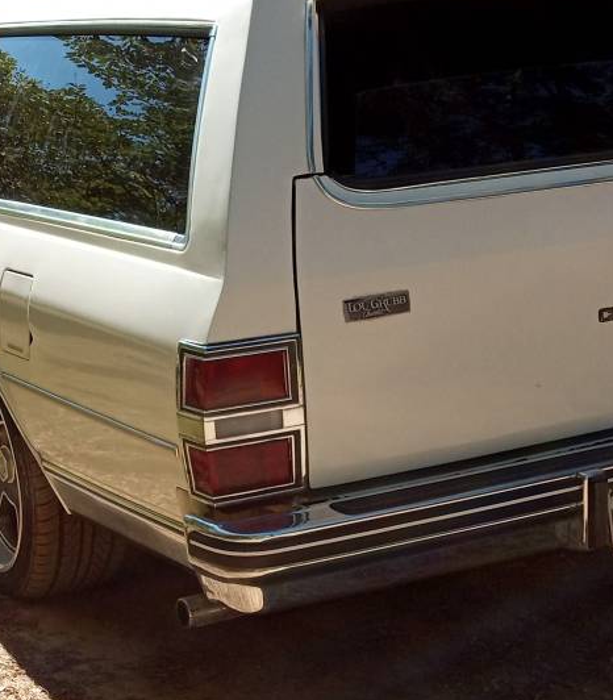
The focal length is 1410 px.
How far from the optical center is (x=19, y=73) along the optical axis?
4.25m

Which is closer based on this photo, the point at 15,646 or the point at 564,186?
the point at 564,186

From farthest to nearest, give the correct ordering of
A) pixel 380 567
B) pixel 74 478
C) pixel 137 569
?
pixel 137 569, pixel 74 478, pixel 380 567

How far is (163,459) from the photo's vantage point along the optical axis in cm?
322

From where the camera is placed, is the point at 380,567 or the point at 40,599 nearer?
the point at 380,567

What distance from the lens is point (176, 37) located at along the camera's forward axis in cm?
345

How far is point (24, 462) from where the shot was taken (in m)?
4.12

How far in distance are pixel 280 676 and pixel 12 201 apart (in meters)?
1.57

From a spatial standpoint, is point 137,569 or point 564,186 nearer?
point 564,186

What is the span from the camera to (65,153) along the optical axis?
12.7 ft

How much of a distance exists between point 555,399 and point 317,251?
2.41 feet

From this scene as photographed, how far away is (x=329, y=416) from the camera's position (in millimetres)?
3120

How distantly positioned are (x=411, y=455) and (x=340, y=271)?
0.47 metres

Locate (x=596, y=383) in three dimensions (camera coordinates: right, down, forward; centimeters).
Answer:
(70, 8, 345)

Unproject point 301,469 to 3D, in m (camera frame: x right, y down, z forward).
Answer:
(-0.01, 0.26, 3.14)

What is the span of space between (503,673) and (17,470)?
4.97ft

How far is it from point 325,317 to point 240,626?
1.55 meters

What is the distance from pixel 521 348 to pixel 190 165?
2.91ft

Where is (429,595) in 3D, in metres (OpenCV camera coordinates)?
(0.39, 0.77, 4.48)

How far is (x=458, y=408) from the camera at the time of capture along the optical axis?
328cm

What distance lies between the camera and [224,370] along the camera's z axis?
9.94 feet

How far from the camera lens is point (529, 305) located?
130 inches

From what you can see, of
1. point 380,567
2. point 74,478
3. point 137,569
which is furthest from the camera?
point 137,569
